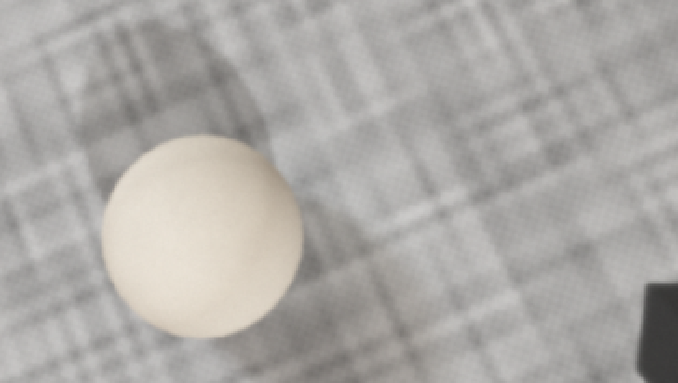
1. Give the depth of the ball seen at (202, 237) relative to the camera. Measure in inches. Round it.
6 in
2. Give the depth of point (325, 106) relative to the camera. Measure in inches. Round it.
8 in
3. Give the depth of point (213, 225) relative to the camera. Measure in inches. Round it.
6 in
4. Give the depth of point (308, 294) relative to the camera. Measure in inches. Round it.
8 in
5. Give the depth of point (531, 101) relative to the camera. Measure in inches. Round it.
8 in
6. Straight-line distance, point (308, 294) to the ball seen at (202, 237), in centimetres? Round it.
5 cm
